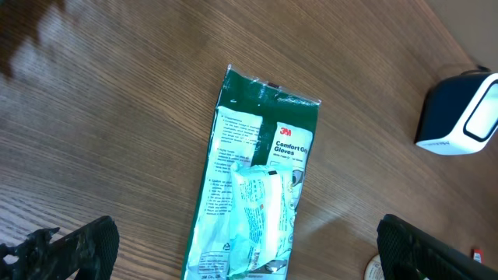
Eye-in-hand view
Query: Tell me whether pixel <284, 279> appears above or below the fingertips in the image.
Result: In the image, pixel <284, 279> is below the fingertips.
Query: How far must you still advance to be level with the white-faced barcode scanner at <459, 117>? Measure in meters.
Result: 0.264 meters or so.
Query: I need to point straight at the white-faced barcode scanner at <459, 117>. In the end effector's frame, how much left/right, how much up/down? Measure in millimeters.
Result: Go 300 millimeters to the right and 54 millimeters down.
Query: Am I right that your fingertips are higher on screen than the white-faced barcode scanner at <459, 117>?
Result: No.
